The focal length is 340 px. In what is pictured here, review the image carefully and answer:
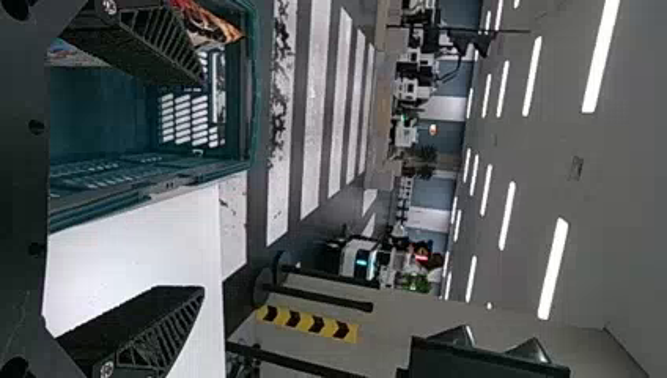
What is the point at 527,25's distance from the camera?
245.11 inches

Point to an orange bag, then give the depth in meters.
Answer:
(206, 24), 0.321 meters

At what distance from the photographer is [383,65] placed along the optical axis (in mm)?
6854

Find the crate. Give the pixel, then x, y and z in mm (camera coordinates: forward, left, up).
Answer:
[103,111], at (404, 276, 91)

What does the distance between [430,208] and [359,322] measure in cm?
1190.5

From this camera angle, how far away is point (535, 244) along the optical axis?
452.8 cm

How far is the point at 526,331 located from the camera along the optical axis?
264.1 centimetres

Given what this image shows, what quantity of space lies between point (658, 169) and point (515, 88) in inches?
192.62

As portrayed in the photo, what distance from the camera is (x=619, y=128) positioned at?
9.543ft

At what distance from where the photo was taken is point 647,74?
2.637m

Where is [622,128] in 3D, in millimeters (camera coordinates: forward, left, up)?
(2856, -2439, 500)

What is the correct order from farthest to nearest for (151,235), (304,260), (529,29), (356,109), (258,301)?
(529,29), (356,109), (304,260), (258,301), (151,235)

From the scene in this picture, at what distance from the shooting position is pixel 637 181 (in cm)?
256.9

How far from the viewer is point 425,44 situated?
923.4 cm

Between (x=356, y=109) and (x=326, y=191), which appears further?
(x=356, y=109)

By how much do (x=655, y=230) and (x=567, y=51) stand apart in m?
2.936

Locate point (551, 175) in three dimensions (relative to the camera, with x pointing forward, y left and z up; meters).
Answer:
(4.269, -2.743, 0.149)

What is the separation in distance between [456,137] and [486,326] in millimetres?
11699

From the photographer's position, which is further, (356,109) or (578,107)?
(356,109)
